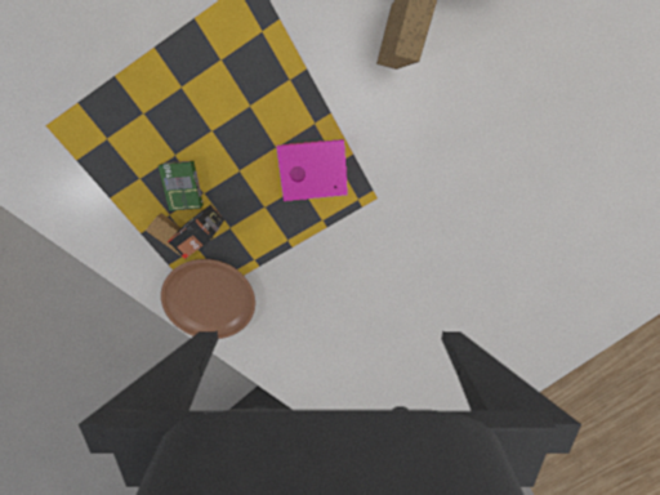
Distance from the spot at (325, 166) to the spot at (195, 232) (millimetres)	176
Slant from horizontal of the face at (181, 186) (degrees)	0
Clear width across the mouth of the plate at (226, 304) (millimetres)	124
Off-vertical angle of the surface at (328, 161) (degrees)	90
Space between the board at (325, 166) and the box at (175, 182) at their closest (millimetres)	106
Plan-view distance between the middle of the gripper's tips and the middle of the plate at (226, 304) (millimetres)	241
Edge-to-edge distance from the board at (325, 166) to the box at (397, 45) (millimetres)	93
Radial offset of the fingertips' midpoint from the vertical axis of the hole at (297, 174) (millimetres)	20
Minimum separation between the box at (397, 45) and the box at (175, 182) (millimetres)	251
